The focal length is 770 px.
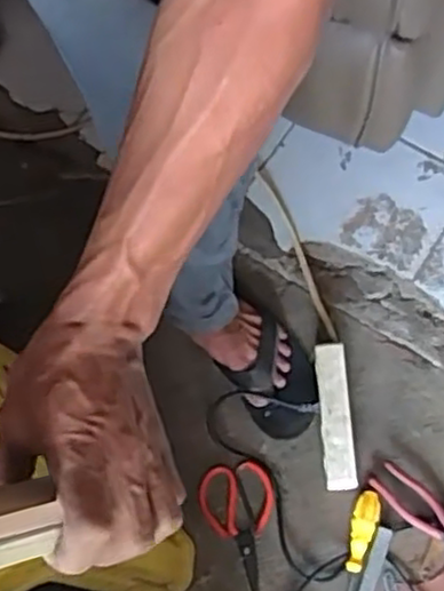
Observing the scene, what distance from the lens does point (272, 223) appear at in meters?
1.176

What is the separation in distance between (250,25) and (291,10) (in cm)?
2.1

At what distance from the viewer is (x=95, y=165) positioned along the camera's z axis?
1274 millimetres

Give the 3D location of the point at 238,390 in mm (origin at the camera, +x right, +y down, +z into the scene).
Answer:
(24, 134, 1080)

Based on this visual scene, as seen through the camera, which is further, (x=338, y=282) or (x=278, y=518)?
(x=338, y=282)

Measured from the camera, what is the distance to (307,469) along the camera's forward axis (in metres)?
1.056

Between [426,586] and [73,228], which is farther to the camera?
[73,228]

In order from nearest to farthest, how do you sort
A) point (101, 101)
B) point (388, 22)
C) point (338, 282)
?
point (101, 101) < point (388, 22) < point (338, 282)

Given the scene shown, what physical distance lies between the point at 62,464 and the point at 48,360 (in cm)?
6.0

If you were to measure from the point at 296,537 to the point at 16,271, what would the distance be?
1.886 ft

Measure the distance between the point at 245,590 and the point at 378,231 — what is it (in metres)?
0.553

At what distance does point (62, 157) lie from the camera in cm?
127.0

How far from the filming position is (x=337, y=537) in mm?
1009

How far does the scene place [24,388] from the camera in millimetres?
425

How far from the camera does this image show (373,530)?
98.9 cm

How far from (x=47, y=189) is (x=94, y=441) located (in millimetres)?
917

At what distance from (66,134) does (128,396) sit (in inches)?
36.38

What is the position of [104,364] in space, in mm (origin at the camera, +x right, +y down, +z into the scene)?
(-63, 38, 426)

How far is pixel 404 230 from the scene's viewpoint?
1.158 m

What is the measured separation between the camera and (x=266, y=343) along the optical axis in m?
1.083

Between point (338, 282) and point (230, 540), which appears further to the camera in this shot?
point (338, 282)

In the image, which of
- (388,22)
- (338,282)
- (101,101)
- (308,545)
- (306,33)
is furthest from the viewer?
(338,282)

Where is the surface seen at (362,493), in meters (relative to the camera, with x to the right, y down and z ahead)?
(0.189, 0.268, 1.016)
